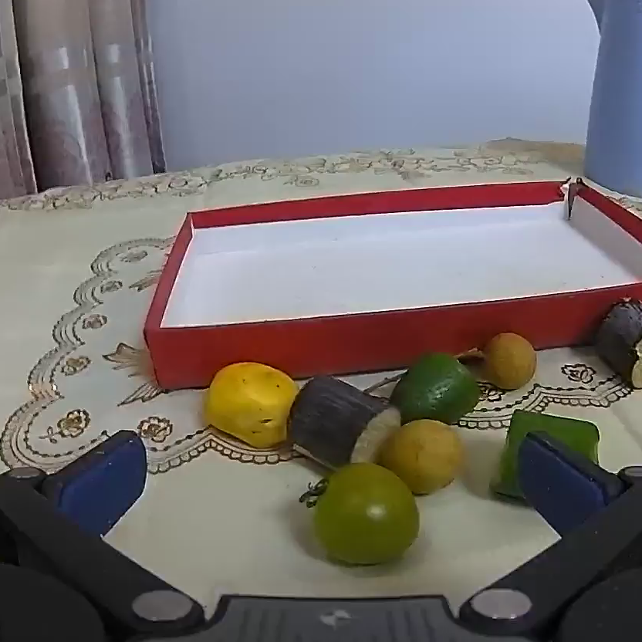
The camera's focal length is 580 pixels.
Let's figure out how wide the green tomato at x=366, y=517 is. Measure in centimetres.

Around 3.4 centimeters, I'd say.

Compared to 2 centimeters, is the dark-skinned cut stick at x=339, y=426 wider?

yes

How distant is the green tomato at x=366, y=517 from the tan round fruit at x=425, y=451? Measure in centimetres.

4.2 centimeters

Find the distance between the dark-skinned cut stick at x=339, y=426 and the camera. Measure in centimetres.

The dark-skinned cut stick at x=339, y=426 sits about 21.3 centimeters away.

